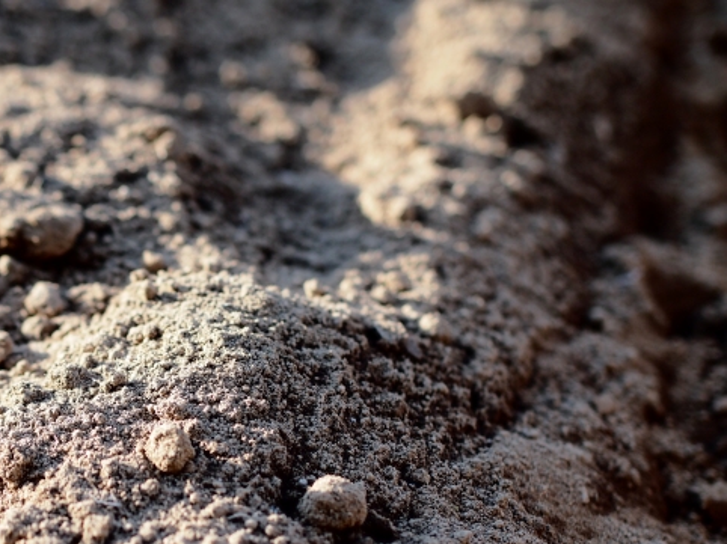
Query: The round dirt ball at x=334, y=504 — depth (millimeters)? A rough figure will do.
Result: 207
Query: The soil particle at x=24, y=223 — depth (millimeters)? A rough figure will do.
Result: 253
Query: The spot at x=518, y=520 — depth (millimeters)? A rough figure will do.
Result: 224
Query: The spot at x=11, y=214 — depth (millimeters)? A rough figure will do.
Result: 255
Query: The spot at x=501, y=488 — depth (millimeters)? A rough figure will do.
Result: 228
